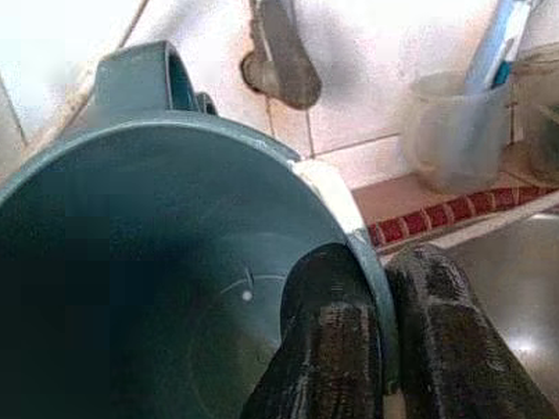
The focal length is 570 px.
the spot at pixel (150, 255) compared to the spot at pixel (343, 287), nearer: spot at pixel (343, 287)
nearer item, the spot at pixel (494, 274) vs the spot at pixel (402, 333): spot at pixel (402, 333)
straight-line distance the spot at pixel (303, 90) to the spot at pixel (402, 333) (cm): 27.6
